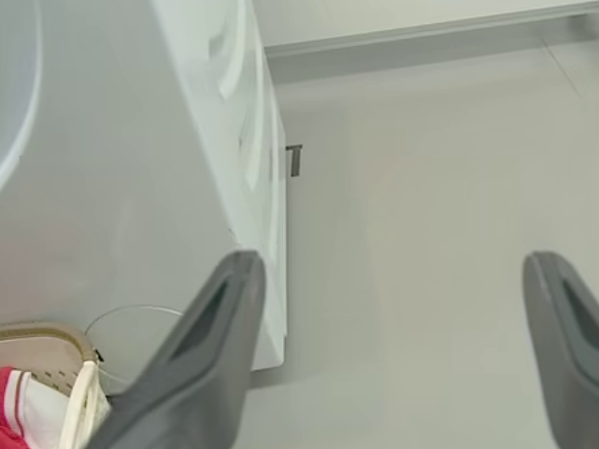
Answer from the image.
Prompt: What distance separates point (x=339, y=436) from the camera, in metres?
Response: 0.590

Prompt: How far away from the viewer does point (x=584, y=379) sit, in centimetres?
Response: 8.3

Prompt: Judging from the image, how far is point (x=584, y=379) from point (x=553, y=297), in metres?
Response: 0.018

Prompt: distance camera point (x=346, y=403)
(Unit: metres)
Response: 0.616

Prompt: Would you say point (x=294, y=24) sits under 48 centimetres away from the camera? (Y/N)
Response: N.

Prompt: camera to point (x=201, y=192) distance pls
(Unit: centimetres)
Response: 50.6

